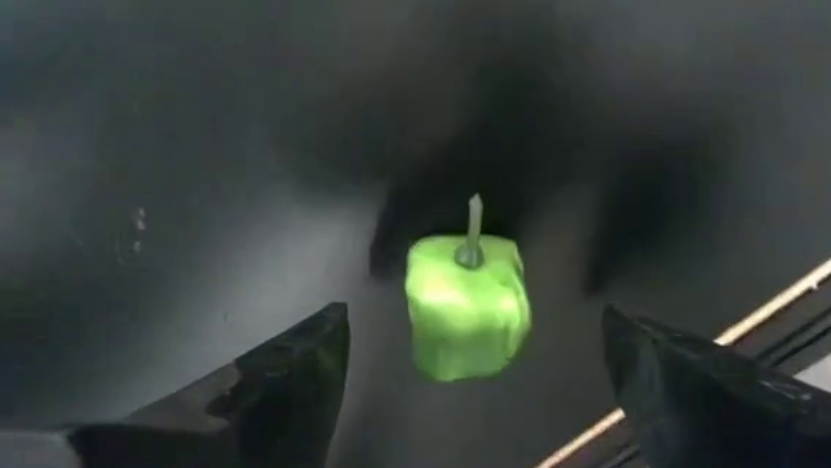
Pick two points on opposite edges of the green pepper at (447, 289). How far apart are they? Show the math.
True size ≈ 2.6 cm
Endpoints: (405, 294), (523, 280)
Size in pixels = √((523 - 405)² + (294 - 280)²) = 119 px
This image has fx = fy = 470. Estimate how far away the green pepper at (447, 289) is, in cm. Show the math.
Depth = focal length · true size / size in pixels = 470 · 2.6 / 119 = 10.3 cm
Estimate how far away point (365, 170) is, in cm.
11.5
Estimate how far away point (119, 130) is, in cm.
11.6
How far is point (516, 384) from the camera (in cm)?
13.9
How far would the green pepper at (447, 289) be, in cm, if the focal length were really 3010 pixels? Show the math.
Depth = focal length · true size / size in pixels = 3010 · 2.6 / 119 = 65.8 cm
